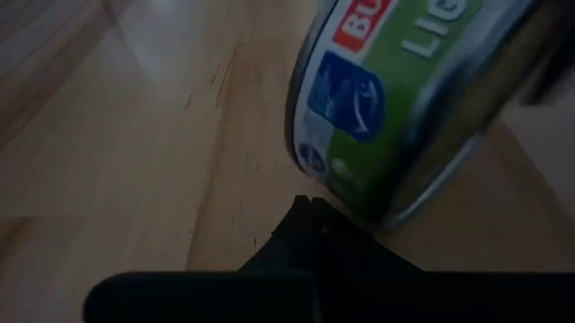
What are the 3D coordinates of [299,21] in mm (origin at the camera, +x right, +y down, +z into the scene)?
(8, -109, 220)

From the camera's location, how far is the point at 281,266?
0.060 meters

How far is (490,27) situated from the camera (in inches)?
2.13

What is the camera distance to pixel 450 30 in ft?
0.184

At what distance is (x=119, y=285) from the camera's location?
0.114 feet

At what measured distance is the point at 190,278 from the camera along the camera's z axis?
0.115 ft

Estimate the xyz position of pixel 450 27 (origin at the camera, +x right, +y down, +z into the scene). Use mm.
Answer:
(31, -27, 56)

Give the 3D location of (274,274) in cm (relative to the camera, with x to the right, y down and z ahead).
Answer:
(-0.2, 1.4, 3.6)

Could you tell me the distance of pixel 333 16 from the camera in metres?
0.069

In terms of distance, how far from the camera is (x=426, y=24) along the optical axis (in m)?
0.056

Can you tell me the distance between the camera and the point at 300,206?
0.321ft

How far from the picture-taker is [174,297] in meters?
0.036
